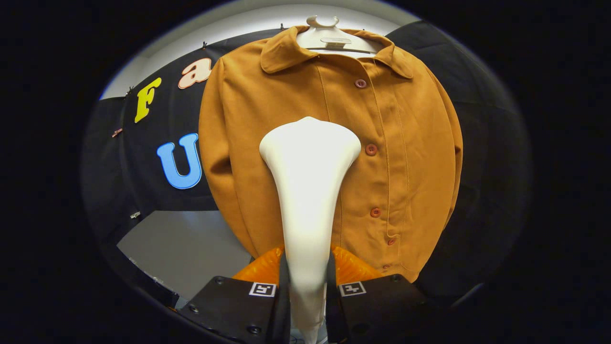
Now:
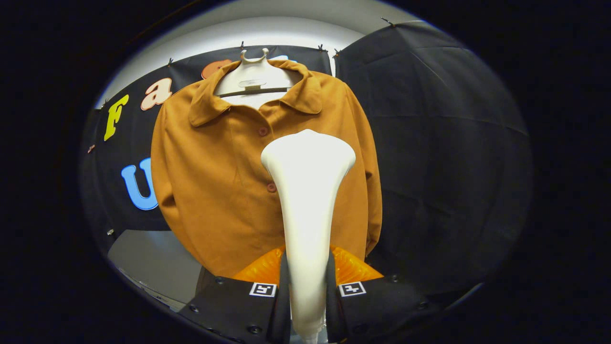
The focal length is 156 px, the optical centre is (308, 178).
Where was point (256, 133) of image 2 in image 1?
[352, 84]
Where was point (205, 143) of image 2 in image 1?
[284, 91]
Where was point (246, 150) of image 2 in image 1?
[342, 100]
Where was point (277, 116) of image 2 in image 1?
[374, 71]
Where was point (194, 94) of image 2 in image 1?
[263, 46]
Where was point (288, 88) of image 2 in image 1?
[372, 51]
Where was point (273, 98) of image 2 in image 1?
[364, 56]
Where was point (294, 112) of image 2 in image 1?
[390, 72]
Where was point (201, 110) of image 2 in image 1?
[278, 56]
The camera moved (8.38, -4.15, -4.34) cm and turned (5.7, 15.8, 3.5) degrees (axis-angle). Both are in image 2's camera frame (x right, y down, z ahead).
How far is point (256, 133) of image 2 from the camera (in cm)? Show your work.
In image 1: (352, 84)
Lens distortion: too large to triangulate
Estimated depth ~ 22.9 cm
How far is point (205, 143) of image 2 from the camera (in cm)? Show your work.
In image 1: (284, 91)
Lens distortion: too large to triangulate
Estimated depth ~ 20.9 cm
